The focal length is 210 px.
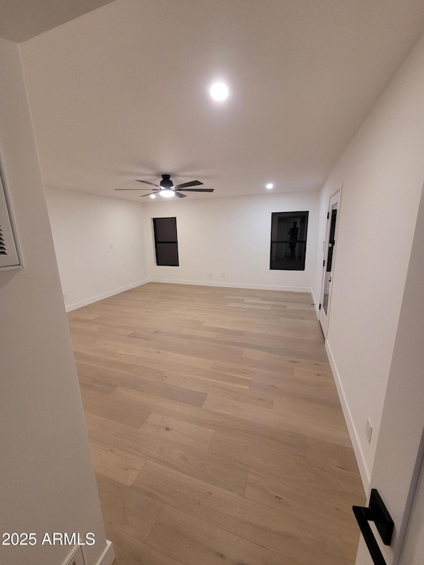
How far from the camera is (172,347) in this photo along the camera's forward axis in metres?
3.13

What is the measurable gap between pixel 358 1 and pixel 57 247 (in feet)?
16.6

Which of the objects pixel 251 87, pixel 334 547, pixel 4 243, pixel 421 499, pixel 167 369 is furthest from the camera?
pixel 167 369

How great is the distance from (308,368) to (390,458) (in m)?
2.24

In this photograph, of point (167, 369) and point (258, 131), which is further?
point (167, 369)

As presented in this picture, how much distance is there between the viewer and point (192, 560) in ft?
3.56

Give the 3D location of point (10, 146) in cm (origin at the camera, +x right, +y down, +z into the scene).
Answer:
(-59, -40, 62)

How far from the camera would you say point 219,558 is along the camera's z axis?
1.09m

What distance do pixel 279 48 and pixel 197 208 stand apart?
5131 mm

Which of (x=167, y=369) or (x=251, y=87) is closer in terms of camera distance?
(x=251, y=87)

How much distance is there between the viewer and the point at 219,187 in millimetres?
4578

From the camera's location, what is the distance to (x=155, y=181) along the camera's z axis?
3.97 metres

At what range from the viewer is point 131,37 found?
3.43 ft

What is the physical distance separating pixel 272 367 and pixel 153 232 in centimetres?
568

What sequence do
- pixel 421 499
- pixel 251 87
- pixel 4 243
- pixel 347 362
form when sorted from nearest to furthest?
pixel 421 499
pixel 4 243
pixel 251 87
pixel 347 362

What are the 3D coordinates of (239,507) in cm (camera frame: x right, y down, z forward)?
(17, 136, 128)

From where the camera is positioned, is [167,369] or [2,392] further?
[167,369]

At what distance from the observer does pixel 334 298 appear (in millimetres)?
2600

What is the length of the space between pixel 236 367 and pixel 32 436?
2.16 metres

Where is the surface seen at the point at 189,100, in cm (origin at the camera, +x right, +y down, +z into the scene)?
(-16, -132, 154)

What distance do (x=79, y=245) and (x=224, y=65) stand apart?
4737mm

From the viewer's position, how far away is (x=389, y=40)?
107cm

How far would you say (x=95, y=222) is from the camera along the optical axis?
5.16 m
